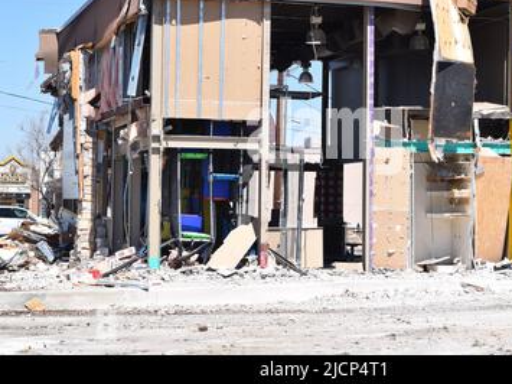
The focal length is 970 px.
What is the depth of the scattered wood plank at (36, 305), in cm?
1503.9
